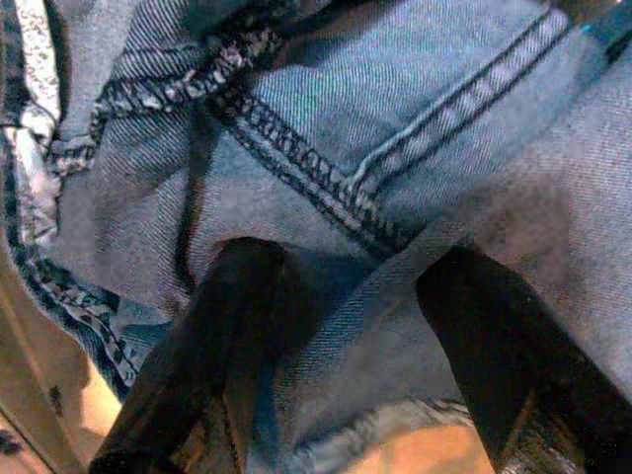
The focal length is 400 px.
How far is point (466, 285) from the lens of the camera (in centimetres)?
8.0

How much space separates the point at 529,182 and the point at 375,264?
1.50 inches

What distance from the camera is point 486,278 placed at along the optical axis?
0.078 meters

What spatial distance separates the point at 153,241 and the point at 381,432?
88 mm

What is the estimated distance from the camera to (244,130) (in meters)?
0.086

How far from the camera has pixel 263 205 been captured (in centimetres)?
9.1

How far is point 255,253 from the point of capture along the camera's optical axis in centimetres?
9.0

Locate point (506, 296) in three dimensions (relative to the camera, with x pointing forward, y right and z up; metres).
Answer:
(0.071, 0.034, -0.011)

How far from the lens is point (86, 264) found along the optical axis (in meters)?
0.099

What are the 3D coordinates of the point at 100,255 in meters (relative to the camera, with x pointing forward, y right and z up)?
(0.096, -0.052, -0.005)

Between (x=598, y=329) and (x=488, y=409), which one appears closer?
(x=488, y=409)

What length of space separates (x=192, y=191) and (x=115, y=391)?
6.4 centimetres

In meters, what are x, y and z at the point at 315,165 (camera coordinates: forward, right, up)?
(0.088, 0.000, 0.015)

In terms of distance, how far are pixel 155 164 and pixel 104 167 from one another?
1.1 cm

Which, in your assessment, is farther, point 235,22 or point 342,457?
point 342,457

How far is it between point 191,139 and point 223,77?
0.59 inches

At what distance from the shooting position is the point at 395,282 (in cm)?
9.0

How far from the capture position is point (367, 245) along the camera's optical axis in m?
0.093

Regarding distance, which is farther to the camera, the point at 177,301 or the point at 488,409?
the point at 177,301

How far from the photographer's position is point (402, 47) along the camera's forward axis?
8.8 centimetres

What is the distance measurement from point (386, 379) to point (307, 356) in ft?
0.100
